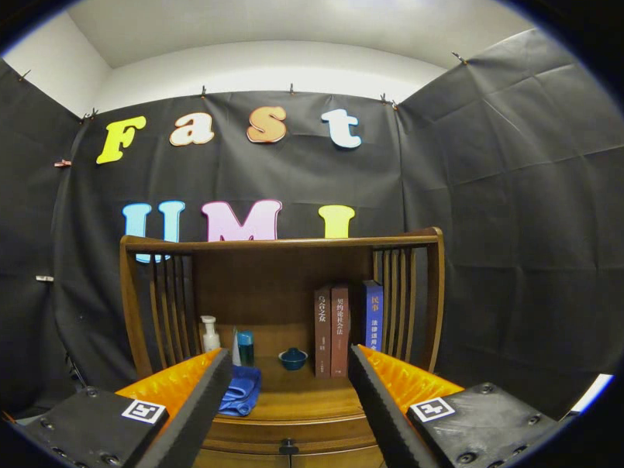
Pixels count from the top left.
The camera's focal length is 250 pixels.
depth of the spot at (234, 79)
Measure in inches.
45.2 inches
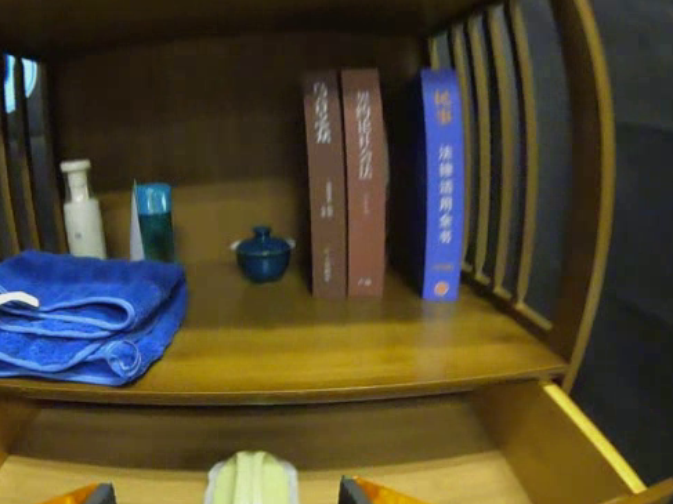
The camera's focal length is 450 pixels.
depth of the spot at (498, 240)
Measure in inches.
18.2 inches
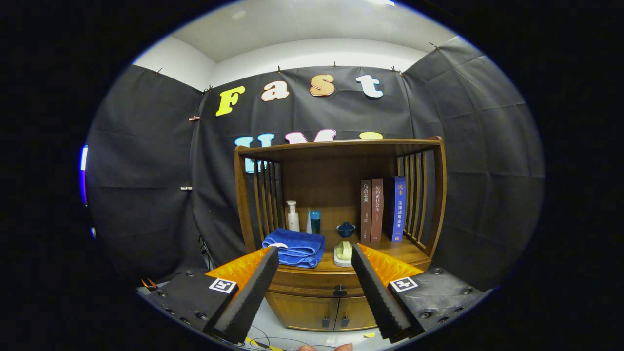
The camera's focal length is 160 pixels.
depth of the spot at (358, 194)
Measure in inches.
27.5 inches
